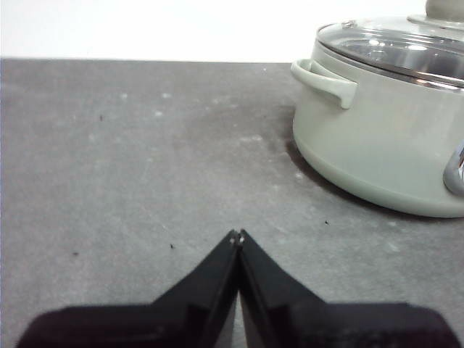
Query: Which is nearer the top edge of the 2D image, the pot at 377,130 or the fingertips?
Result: The pot at 377,130 is closer to the top edge than the fingertips.
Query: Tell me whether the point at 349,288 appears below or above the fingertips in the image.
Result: The point at 349,288 appears below the fingertips in the image.
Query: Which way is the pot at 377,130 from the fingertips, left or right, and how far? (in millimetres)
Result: It comes to 121 millimetres right.
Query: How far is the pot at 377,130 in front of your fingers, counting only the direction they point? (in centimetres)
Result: 16.6 centimetres forward.
